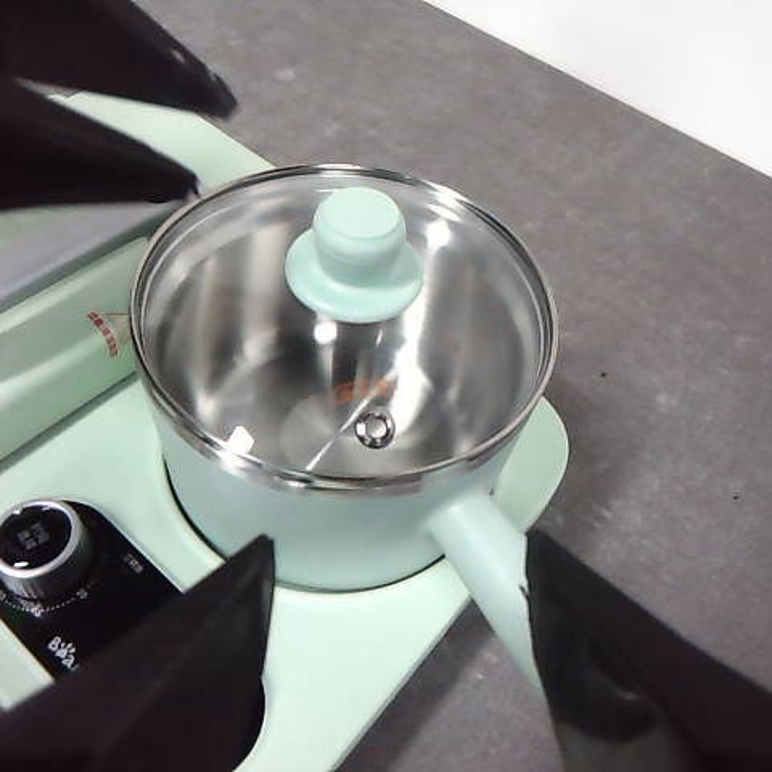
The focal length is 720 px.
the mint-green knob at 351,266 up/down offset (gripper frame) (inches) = 0.8 up
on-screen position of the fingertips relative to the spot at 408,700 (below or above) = above
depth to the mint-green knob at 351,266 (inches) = 9.5
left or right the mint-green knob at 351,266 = left
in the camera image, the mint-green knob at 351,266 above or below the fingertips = above
